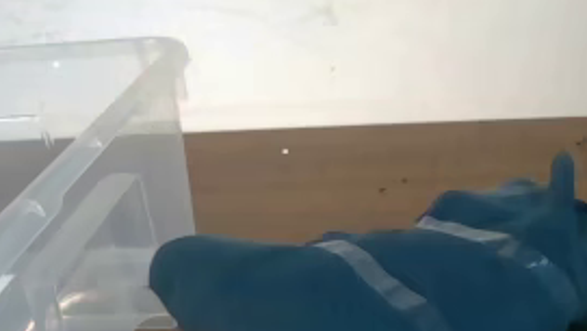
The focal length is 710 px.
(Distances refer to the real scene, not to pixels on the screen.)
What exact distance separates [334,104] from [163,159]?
0.856 ft

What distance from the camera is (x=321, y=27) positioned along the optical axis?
1.952 feet

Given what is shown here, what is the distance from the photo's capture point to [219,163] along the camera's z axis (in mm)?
589

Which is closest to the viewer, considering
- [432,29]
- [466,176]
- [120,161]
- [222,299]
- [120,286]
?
[222,299]

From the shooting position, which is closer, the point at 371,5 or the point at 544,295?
the point at 544,295

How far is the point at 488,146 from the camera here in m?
0.56

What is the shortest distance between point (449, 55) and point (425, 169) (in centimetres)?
11.3

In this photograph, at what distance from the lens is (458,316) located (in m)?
0.26

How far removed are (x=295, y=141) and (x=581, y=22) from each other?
25.3 centimetres

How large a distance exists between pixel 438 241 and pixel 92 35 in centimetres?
43.2

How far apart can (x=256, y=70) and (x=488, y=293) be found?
391mm

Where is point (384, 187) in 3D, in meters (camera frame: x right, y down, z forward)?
(0.068, 0.016, 0.514)

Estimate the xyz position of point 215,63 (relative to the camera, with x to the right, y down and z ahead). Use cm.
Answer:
(-6.4, -8.5, 62.7)

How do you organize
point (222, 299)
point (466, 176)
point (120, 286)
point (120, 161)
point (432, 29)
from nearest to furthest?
point (222, 299) → point (120, 161) → point (120, 286) → point (466, 176) → point (432, 29)

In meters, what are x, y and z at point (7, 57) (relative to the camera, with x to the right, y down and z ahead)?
(-0.147, -0.055, 0.397)

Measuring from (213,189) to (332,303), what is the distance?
0.953ft

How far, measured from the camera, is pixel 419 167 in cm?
53.6

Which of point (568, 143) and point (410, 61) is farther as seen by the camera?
point (410, 61)

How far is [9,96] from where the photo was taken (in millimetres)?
405

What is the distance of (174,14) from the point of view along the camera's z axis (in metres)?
0.61

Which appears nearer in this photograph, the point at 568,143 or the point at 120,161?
the point at 120,161

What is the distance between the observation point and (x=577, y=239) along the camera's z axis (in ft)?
0.97

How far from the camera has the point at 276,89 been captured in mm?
628
